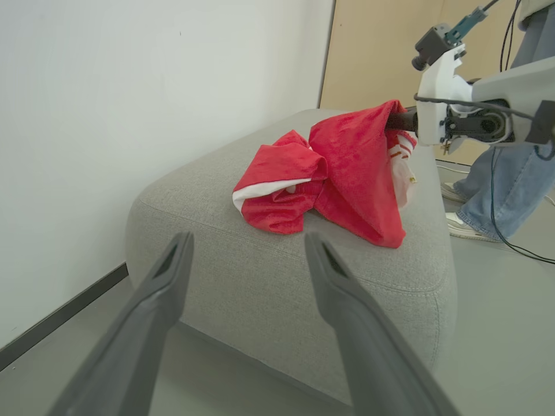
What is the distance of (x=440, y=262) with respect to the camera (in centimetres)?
41.8

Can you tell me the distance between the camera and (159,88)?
716 mm

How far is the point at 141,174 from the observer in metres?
0.753

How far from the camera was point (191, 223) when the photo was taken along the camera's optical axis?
18.15 inches

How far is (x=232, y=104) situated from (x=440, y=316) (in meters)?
0.942

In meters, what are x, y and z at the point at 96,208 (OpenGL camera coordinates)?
(-0.440, -0.002, -0.653)

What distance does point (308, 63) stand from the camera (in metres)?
1.650

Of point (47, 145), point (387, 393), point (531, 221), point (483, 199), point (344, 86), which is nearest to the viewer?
point (387, 393)

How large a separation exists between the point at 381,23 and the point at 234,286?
183.0 centimetres

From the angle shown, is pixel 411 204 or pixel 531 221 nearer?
pixel 411 204

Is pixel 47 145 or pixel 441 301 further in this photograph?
pixel 47 145

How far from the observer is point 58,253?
1.950ft

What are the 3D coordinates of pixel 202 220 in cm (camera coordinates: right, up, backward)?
(-12.3, -2.1, -45.9)

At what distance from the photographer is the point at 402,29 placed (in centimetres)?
162.7

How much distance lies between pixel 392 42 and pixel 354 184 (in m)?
1.701

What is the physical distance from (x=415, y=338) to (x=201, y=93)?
842 millimetres

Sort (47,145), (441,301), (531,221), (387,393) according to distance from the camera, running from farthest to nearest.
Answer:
1. (531,221)
2. (47,145)
3. (441,301)
4. (387,393)

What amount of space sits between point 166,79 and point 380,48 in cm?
147.7

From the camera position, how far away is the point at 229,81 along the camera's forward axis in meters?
0.999

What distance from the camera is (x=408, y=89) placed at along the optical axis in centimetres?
175.9

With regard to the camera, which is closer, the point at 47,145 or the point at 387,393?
the point at 387,393

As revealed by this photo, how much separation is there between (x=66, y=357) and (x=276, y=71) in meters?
1.298

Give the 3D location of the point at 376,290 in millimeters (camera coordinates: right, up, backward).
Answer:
(128, -108, -380)
